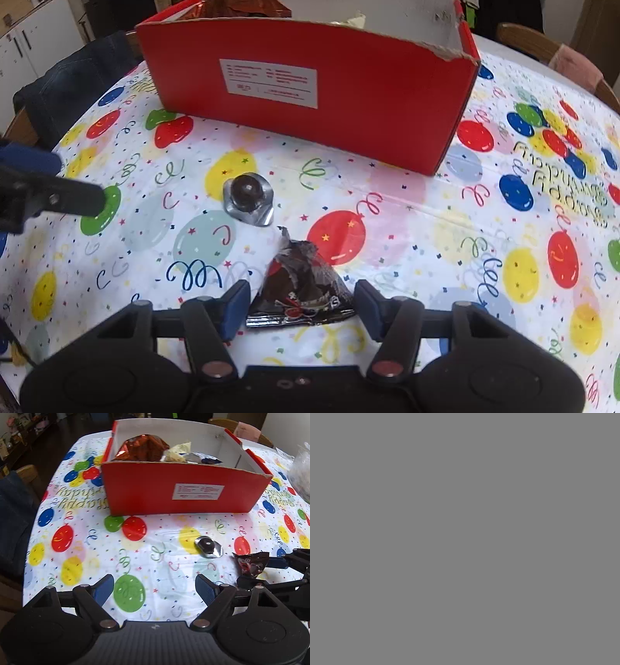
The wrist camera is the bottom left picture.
how far away is the shiny red-brown bag at pixel <143, 447> from the camera in this shot
No need to be exact. Write numbers in words.

twenty-two centimetres

Distance of the balloon-print birthday cloth at pixel <135, 563> from the lens? No need to be exact. Write numbers in words.

twenty-three centimetres

Which would the camera see as farther away: the red cardboard box at pixel <184, 491> or the spot at pixel <209, 461>?

the spot at pixel <209, 461>

the spot at pixel <97, 446> or the silver-wrapped round chocolate at pixel <208, 546> nearer to camera

the silver-wrapped round chocolate at pixel <208, 546>

